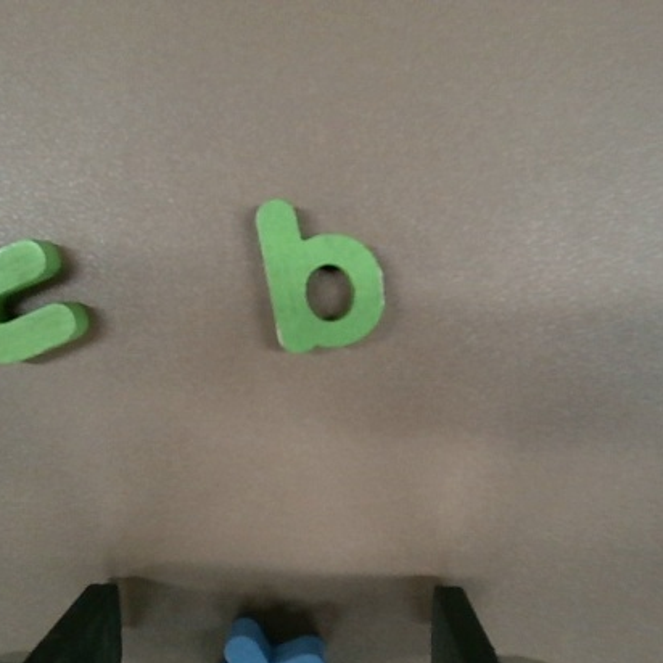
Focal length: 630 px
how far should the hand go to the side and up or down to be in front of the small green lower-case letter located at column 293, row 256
Right: 0.6cm, then up: 9.3cm.
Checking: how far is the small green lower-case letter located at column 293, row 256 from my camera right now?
13.0cm.
